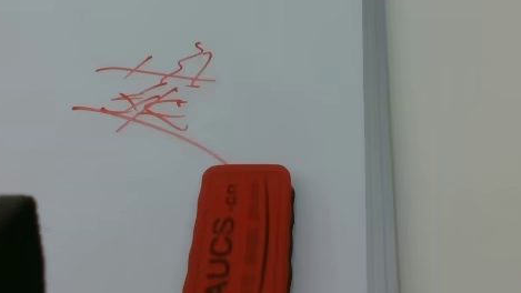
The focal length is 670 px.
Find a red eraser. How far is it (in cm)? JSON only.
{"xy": [238, 238], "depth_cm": 38.3}
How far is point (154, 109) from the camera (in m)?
0.491
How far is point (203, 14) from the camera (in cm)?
55.9
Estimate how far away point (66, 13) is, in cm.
58.6
